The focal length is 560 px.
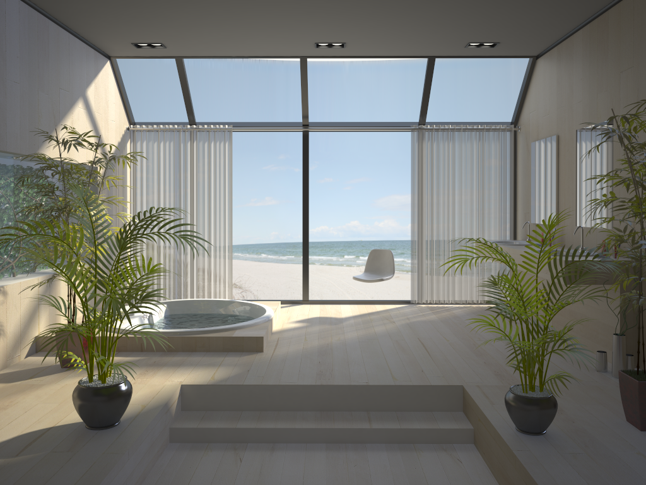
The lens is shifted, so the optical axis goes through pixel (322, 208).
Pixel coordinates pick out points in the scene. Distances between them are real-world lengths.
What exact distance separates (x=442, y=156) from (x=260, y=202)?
10.7 m

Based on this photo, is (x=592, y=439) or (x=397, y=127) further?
(x=397, y=127)

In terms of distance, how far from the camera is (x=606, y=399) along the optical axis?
11.0 ft

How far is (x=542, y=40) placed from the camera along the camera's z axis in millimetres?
5380

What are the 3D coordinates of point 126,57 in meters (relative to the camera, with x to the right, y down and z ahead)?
(-2.10, -1.61, 5.96)

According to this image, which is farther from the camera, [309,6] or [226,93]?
[226,93]

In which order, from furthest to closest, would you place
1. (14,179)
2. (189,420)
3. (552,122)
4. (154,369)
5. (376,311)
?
(376,311)
(552,122)
(14,179)
(154,369)
(189,420)

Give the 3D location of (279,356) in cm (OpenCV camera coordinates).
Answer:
(-33, 114, 432)

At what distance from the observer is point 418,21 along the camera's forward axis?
4830 mm

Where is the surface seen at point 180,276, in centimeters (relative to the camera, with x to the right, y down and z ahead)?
(-166, 79, 652)

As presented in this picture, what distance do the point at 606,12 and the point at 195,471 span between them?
444 centimetres

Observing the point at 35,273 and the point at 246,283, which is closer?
the point at 35,273

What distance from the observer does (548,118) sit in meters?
5.64

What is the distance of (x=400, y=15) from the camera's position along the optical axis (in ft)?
15.3

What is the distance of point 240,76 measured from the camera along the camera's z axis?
16.5 metres

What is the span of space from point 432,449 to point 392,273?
2988 mm

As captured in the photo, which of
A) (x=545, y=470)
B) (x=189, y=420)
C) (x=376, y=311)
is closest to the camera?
(x=545, y=470)

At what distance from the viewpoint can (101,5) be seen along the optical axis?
14.6ft

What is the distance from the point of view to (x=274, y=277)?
16.8 meters

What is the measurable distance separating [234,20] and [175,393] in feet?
10.1

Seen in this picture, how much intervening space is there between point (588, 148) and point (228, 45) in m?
3.49

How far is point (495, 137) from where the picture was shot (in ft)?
21.3

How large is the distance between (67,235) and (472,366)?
2854mm
